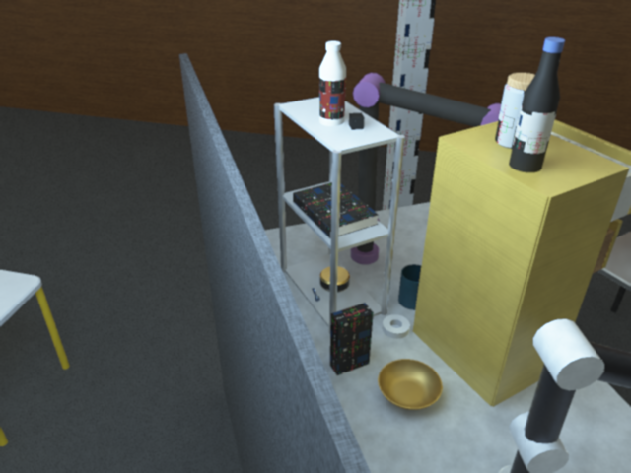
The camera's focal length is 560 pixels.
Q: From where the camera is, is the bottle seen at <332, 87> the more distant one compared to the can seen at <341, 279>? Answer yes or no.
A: no
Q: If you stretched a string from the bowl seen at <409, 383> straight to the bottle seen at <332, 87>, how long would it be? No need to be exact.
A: 0.7 meters
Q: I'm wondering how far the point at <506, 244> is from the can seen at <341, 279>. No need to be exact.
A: 0.6 meters
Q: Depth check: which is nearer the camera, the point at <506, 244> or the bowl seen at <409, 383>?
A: the point at <506, 244>
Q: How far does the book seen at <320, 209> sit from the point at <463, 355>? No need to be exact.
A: 0.5 meters
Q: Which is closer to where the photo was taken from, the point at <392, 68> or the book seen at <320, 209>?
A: the book seen at <320, 209>
